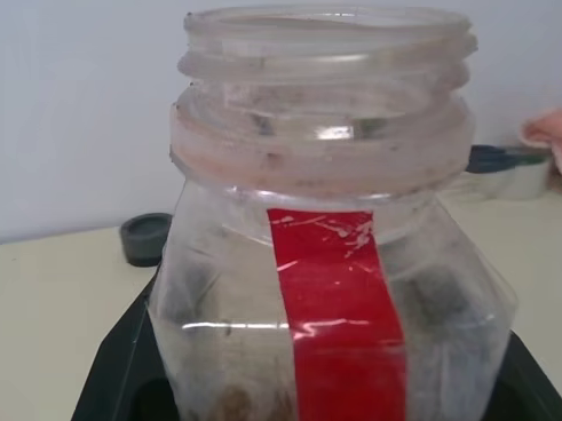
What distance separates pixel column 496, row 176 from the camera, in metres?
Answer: 0.550 m
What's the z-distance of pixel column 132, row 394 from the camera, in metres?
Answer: 0.059 m
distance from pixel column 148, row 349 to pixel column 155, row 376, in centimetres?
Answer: 0.5 cm
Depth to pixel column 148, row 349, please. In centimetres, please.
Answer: 6.4 cm
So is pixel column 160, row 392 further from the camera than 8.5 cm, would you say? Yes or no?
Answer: no
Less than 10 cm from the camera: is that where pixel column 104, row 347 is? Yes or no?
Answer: yes
